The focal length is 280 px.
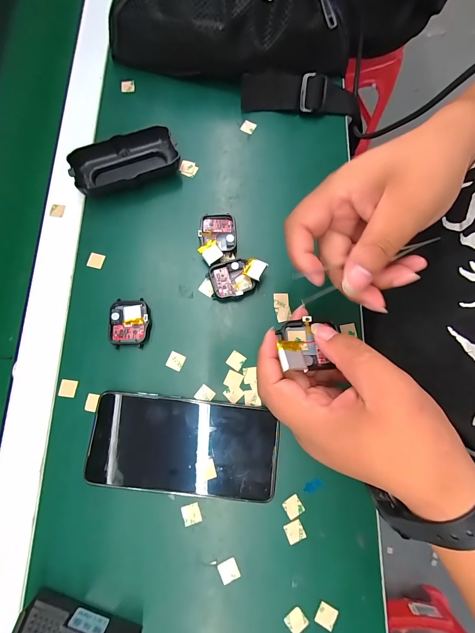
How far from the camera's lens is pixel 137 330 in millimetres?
275

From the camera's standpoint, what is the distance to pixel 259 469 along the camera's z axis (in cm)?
24.7

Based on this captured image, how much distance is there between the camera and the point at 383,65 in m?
0.822

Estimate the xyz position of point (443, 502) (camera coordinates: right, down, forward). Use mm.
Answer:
(116, 105, 160)

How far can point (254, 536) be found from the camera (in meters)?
0.248

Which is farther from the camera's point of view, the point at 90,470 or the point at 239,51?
the point at 239,51

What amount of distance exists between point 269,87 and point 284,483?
43.1 centimetres

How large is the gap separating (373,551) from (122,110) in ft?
1.756

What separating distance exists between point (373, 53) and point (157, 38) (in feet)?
2.336

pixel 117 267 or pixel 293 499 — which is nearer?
pixel 293 499

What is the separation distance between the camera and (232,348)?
0.283 m

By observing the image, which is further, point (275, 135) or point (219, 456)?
point (275, 135)

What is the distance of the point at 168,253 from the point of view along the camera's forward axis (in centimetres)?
30.7

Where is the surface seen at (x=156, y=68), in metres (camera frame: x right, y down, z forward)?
(-0.098, -0.303, 0.347)

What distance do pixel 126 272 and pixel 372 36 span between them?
84.7cm

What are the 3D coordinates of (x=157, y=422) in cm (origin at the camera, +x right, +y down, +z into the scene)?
(-7.1, 9.5, 25.2)

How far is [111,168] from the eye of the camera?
0.318 metres

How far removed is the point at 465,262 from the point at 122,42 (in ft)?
1.405

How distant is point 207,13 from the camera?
0.295 m

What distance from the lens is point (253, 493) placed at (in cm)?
24.4

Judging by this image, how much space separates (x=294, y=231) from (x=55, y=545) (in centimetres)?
31.7
